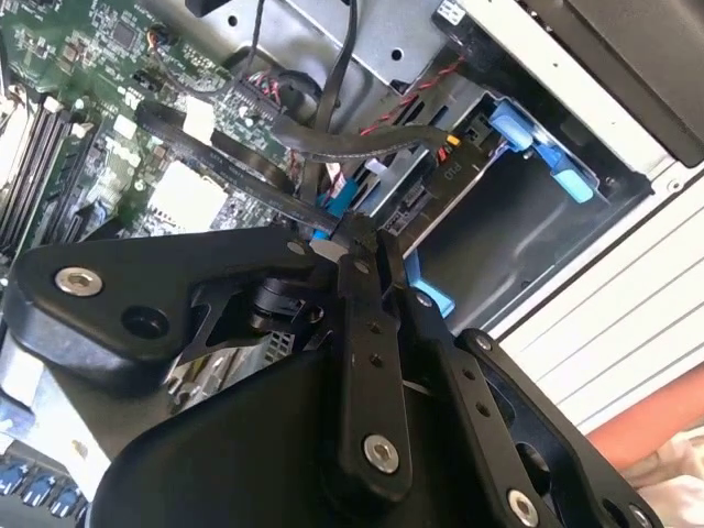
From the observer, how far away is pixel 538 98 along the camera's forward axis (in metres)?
0.152

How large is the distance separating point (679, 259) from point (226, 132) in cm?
36.2

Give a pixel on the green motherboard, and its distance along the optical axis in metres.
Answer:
(100,66), 0.278 metres

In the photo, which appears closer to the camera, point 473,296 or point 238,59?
point 473,296

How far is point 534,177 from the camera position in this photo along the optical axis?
22.9 centimetres

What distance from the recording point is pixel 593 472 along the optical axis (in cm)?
8.4

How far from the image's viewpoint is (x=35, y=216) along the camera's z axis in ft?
0.996

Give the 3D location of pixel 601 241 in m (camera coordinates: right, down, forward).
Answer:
(0.094, -0.008, 0.163)

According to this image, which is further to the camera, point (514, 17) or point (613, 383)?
point (613, 383)

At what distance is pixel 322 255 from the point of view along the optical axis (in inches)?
4.59

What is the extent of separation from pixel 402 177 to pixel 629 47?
84 millimetres

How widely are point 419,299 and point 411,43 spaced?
0.129m

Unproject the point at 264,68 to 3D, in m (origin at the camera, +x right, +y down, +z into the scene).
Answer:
(-0.057, -0.127, 0.282)

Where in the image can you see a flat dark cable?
(237, 167)

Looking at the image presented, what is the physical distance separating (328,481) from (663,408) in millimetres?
666

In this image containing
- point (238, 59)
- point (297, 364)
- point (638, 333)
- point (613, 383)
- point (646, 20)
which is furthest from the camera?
point (613, 383)

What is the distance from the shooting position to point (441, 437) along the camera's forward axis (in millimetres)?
81

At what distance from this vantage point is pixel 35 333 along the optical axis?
0.209ft

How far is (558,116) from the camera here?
0.497ft
